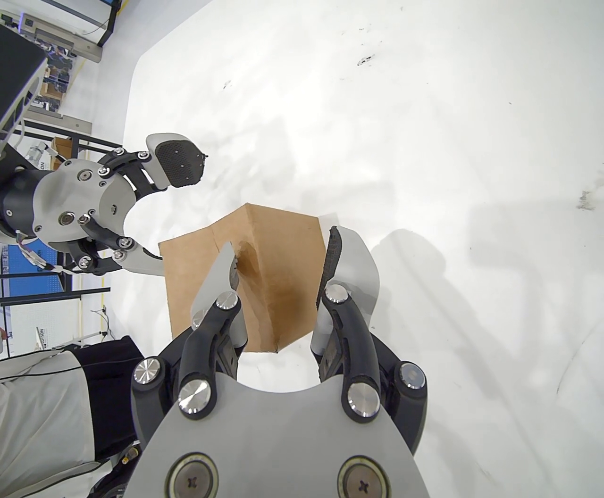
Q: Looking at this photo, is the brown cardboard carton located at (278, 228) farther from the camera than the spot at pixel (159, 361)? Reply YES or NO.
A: YES
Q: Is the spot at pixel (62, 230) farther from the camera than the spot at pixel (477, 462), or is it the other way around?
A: the spot at pixel (62, 230)
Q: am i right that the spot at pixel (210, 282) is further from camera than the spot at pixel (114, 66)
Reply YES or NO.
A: NO
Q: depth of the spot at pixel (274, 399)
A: 5.7 cm
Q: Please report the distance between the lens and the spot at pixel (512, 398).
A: 10.6 cm
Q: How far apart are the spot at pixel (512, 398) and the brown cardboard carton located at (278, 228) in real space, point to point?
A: 16.3 cm
